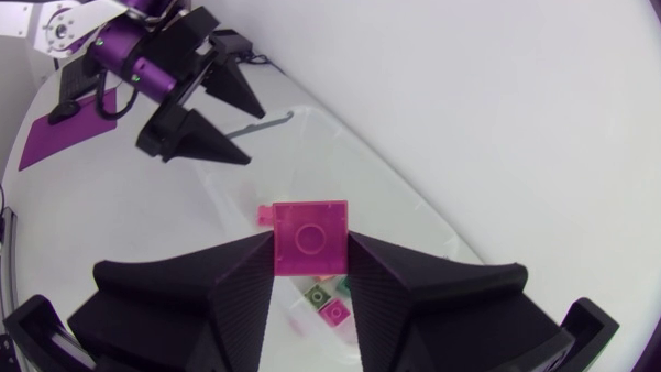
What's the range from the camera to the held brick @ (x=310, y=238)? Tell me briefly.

The held brick @ (x=310, y=238) has a depth from the camera of 9.9 cm.

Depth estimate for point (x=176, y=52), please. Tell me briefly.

The camera is separated from point (x=176, y=52) by 16.2 cm.

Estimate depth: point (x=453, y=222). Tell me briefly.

In camera coordinates, point (x=453, y=222) has a depth of 52.3 cm.

